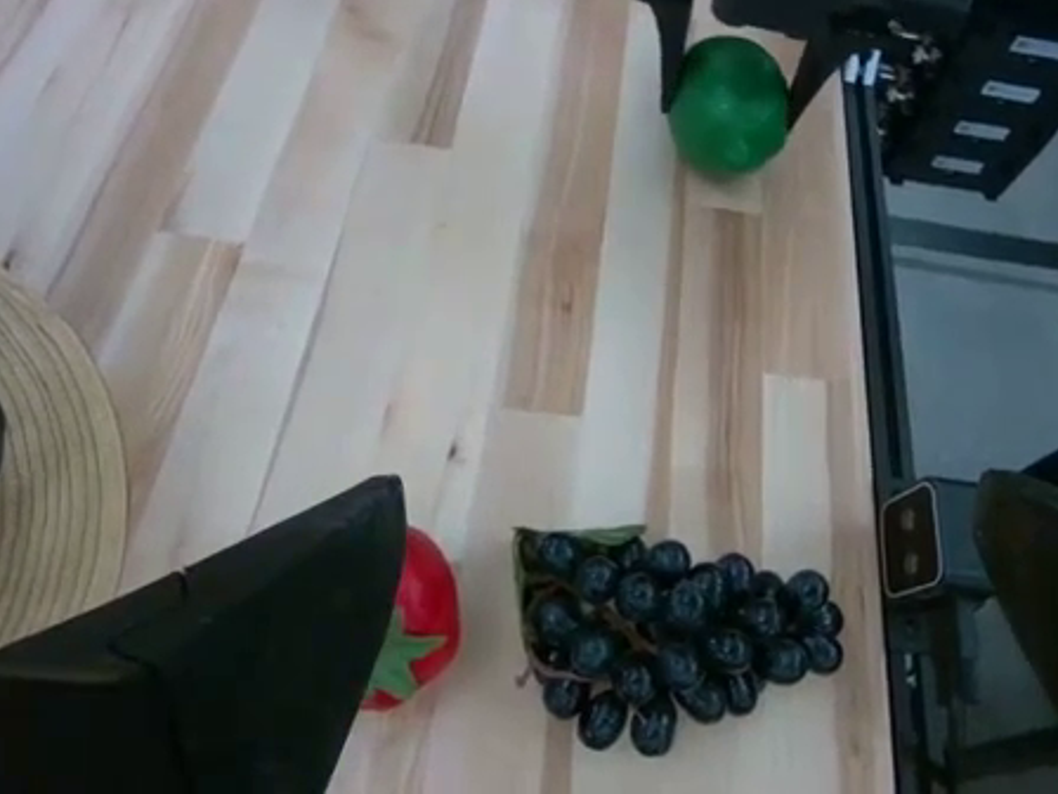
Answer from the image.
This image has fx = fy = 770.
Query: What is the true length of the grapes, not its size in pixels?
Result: Somewhere around 4.8 inches.
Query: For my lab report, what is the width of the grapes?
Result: It's about 2.5 inches across.
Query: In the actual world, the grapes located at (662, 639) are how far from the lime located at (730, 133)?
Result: That's roughly 10.2 inches.
